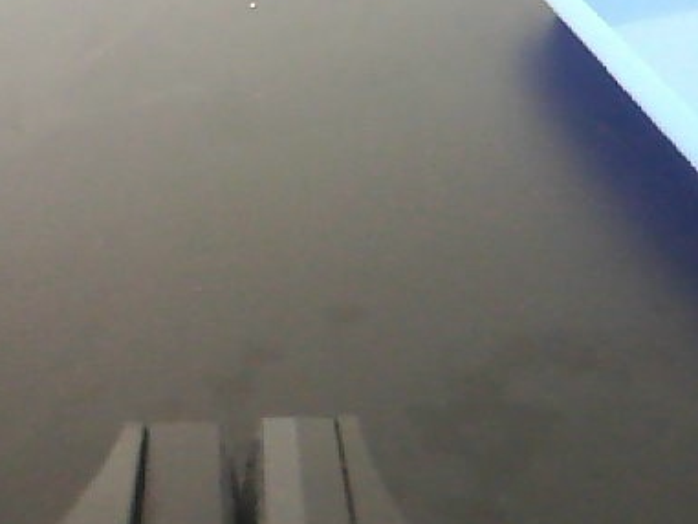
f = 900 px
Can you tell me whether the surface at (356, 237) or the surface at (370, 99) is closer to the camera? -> The surface at (356, 237).
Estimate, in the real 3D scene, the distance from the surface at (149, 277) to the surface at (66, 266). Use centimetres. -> 3.9 cm.
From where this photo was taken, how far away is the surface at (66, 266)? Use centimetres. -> 35.8 cm.
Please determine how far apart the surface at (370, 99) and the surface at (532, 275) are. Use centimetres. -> 14.6 cm.
